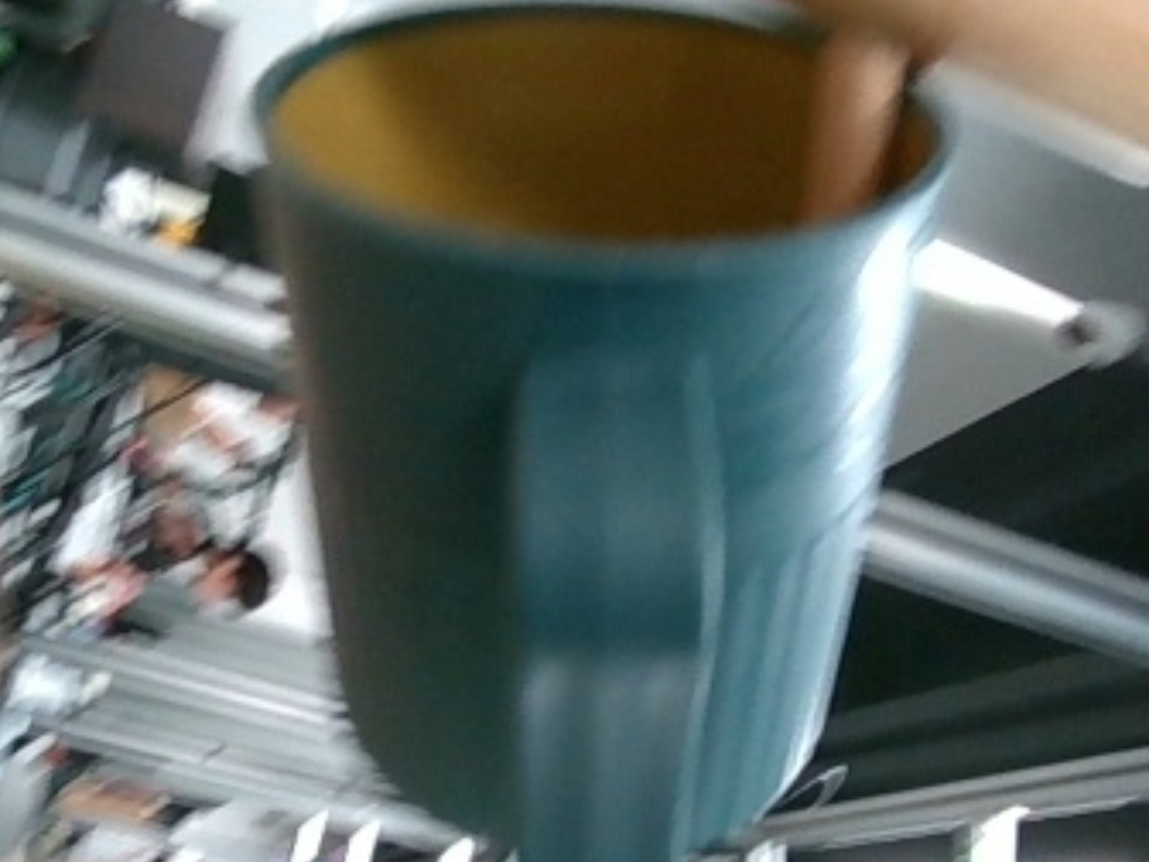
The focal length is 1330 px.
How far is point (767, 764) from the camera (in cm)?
18.2
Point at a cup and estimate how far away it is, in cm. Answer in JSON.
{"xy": [586, 449], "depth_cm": 13.2}
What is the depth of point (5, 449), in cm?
129.6
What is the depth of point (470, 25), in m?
0.179
